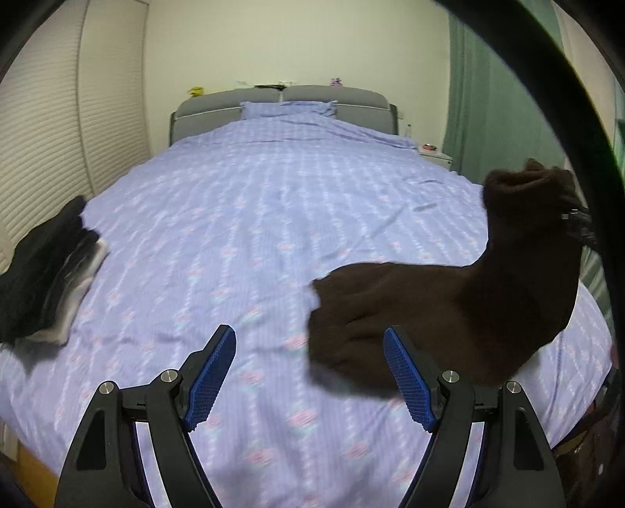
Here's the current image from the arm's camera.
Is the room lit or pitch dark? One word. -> Lit
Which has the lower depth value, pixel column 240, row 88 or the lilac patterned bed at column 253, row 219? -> lilac patterned bed at column 253, row 219
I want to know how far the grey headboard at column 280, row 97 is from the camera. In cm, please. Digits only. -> 152.8
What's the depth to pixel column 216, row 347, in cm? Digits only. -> 9.0
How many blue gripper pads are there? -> There are two blue gripper pads.
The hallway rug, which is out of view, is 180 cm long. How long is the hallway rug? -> The hallway rug is 180 cm long.
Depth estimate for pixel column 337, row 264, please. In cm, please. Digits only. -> 36.3
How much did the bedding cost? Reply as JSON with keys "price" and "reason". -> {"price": null, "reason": "The photo can't show what the bedding cost."}
